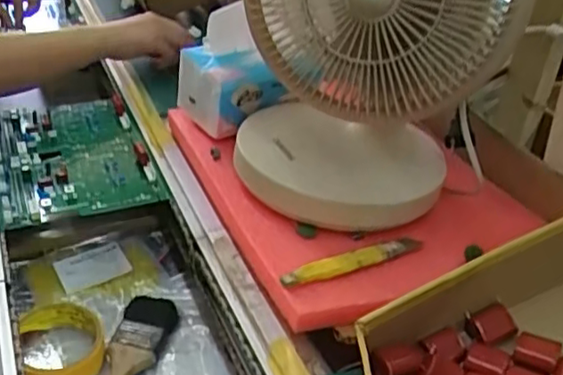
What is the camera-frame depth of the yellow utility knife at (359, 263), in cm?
53.4
